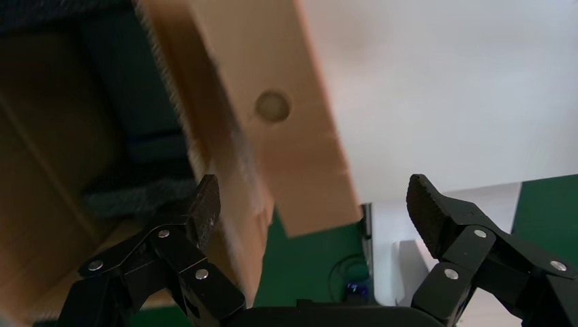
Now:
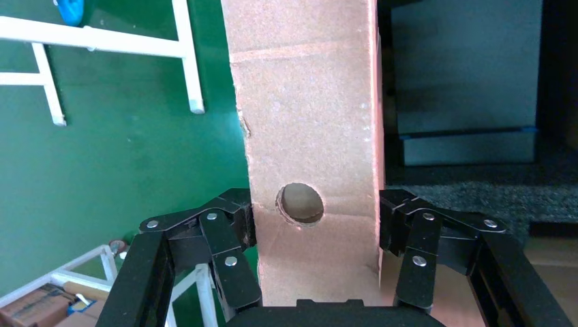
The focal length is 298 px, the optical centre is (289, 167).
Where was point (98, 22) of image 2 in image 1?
out of view
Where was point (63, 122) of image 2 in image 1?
out of view
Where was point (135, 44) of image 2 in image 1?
out of view
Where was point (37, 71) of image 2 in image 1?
out of view
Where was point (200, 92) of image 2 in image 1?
out of view
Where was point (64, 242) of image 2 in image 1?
out of view
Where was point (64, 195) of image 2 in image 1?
out of view
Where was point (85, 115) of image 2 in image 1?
out of view
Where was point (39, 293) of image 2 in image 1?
out of view
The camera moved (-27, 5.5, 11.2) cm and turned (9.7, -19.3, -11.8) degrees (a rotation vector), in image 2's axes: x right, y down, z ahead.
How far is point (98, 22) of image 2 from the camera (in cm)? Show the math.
Match in image 1: out of view, so can't triangulate
Estimated depth ≈ 138.9 cm
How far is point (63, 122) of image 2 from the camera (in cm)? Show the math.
Match in image 1: out of view, so can't triangulate
Estimated depth ≈ 168.5 cm
